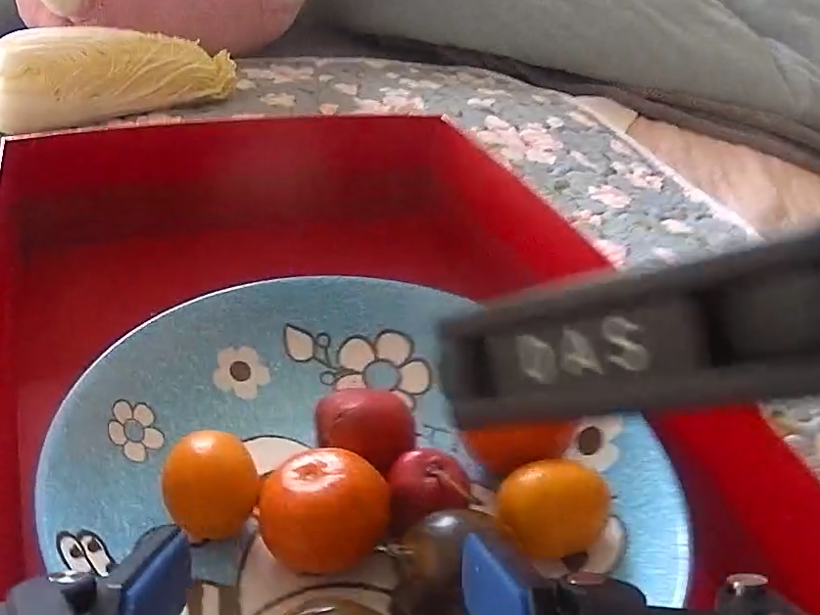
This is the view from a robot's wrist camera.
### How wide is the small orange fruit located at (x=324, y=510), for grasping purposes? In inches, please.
1.5 in

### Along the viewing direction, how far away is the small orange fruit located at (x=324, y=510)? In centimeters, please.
20.4 cm

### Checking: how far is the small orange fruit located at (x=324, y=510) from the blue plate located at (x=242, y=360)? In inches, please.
3.7 in

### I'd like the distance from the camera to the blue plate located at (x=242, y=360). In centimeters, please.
28.1 cm

